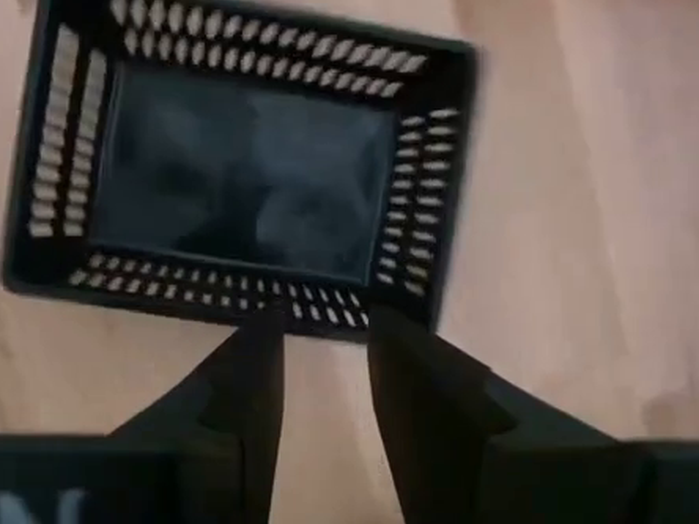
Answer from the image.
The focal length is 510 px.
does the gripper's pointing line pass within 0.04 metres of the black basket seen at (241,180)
Yes

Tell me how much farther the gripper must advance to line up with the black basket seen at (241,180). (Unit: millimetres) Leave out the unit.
127

